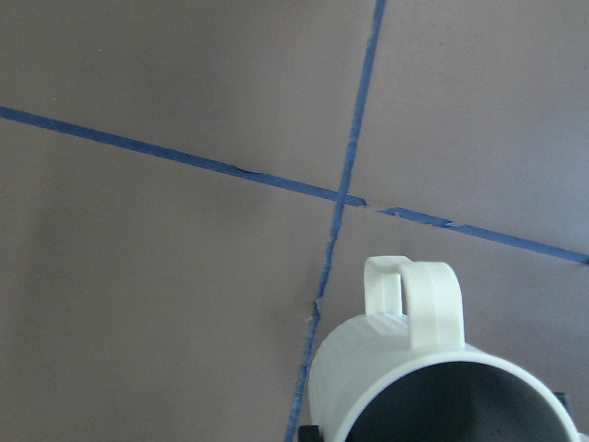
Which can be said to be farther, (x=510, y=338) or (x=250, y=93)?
(x=510, y=338)

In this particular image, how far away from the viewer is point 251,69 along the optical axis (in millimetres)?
418

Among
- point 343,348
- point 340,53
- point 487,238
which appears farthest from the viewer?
point 487,238

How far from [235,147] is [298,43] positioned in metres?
0.123

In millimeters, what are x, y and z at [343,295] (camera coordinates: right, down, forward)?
(49, 72, 433)

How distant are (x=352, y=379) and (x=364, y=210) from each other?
0.275 metres

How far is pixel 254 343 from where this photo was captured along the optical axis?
1.368 feet

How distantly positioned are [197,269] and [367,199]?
0.183m

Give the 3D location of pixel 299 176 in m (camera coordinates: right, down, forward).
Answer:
(0.005, -0.047, 0.426)

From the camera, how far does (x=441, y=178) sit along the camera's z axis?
0.452 meters

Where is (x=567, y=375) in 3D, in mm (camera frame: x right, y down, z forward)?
(306, 170, 478)

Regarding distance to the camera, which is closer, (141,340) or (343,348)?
(343,348)

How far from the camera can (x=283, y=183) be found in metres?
0.423

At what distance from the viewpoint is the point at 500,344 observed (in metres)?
0.464

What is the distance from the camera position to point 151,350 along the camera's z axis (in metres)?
0.400

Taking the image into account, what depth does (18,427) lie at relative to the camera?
0.380 meters

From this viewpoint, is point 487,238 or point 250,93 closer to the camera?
point 250,93

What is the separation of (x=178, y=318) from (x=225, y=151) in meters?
0.165

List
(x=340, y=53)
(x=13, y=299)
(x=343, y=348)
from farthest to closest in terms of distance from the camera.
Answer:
(x=340, y=53) → (x=13, y=299) → (x=343, y=348)

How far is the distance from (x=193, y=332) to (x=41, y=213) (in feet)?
0.574

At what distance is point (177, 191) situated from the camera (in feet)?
1.329

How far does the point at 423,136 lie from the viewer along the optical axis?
0.449 meters

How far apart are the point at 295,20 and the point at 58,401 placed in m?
0.423
